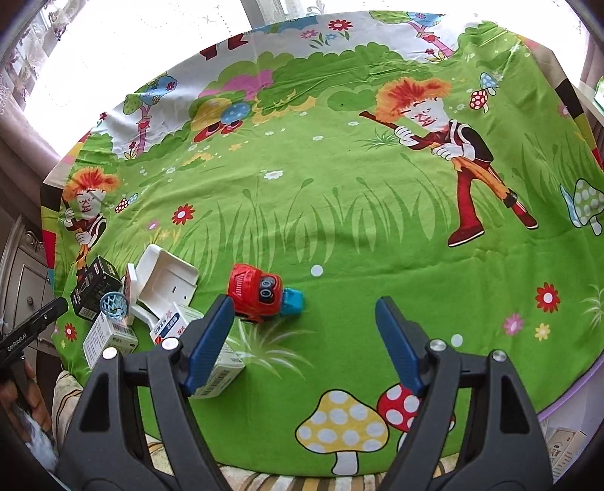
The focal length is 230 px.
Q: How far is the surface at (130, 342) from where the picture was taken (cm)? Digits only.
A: 17.5
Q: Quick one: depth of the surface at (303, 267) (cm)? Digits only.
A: 18.7
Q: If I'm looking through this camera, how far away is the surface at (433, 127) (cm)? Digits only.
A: 23.1
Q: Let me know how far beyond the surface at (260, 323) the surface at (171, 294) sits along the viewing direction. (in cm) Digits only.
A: 3.5
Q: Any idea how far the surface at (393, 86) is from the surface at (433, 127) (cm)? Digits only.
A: 9.6
